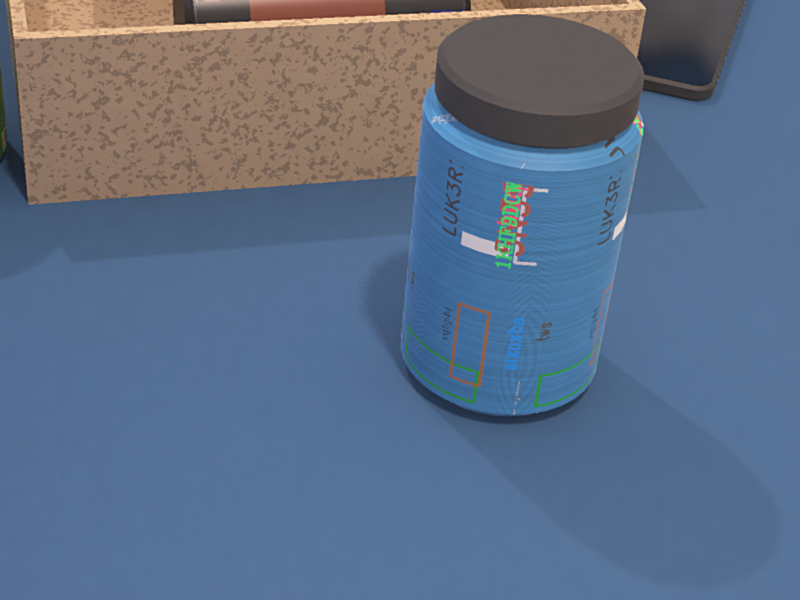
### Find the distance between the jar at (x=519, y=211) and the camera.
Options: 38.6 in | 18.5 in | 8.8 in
18.5 in

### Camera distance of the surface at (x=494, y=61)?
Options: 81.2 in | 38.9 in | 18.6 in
18.6 in

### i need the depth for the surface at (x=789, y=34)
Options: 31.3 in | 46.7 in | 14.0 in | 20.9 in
31.3 in

